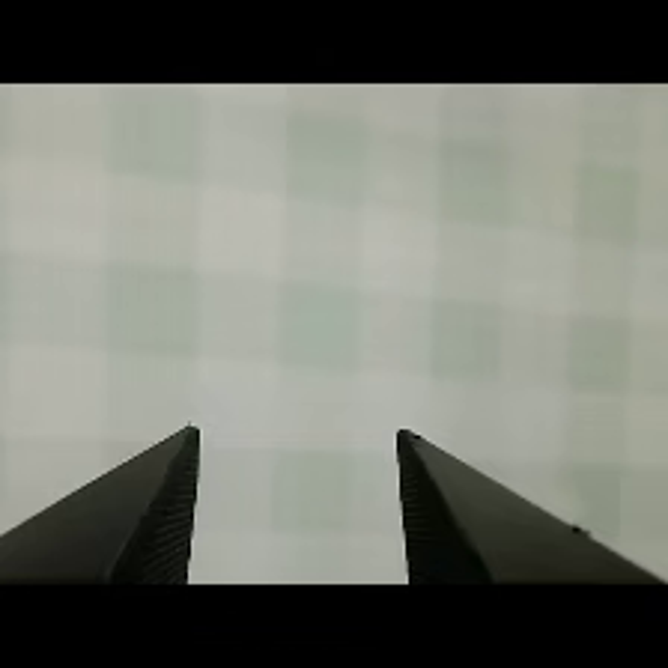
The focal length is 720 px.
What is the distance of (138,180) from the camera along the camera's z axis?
31.5cm

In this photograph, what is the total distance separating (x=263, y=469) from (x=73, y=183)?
15.3 cm

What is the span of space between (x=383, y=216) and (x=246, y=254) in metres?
0.070

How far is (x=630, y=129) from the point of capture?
38.4 cm

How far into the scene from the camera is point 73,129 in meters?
0.306

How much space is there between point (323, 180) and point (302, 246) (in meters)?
0.033

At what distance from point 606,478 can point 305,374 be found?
0.582 feet

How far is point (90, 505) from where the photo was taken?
8.4 cm

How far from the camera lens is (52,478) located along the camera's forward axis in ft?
1.018

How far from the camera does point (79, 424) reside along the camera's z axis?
31.3 cm

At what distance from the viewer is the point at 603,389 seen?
383 millimetres

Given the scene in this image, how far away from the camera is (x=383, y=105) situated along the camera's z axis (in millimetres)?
344

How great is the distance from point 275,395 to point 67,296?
0.103 metres

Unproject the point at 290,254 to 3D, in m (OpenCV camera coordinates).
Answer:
(-0.010, -0.042, 0.335)

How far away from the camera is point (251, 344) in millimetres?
332

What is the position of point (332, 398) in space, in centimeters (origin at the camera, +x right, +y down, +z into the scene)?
(1.0, 2.5, 34.3)

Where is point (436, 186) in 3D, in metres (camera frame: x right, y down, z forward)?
(0.062, -0.079, 0.354)

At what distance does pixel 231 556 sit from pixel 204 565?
0.013m
